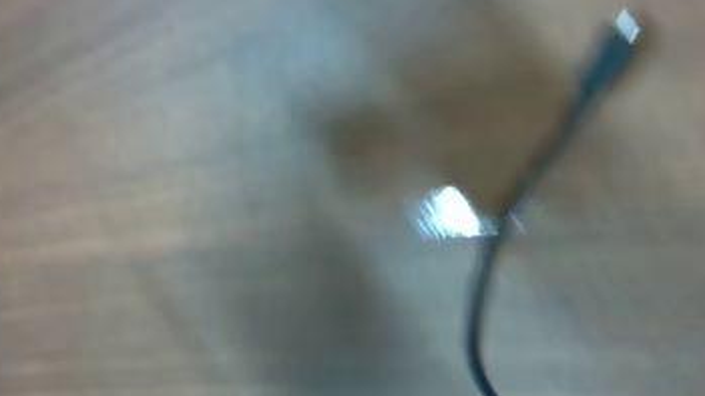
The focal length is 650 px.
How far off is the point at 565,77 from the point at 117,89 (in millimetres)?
296

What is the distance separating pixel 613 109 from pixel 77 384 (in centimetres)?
41.9

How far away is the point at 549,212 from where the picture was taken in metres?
0.268

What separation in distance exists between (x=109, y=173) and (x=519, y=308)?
0.296 meters

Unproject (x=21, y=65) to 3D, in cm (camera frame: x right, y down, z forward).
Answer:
(-24.0, -9.5, 50.8)

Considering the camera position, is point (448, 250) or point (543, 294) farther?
point (448, 250)

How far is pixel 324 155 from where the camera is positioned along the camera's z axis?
1.116ft

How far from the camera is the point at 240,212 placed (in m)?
0.378

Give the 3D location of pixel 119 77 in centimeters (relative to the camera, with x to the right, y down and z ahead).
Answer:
(-14.7, -7.6, 43.9)

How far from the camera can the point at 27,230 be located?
514 mm

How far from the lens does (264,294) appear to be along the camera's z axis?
0.369 metres

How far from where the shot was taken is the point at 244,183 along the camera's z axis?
37.5cm

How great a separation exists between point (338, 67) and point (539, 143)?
11.3cm

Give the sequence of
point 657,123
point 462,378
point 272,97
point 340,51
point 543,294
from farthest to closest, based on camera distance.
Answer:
1. point 272,97
2. point 340,51
3. point 462,378
4. point 543,294
5. point 657,123

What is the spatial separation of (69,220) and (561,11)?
368 millimetres

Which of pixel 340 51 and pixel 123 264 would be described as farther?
pixel 123 264

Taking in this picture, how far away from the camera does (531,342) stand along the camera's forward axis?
273 mm

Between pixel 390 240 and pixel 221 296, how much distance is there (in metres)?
0.126

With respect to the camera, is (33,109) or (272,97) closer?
(272,97)

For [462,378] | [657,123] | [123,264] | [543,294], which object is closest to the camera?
[657,123]

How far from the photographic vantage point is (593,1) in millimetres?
257

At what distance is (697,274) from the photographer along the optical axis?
23.3 cm

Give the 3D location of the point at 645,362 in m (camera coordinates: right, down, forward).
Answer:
(0.117, 0.065, 0.245)
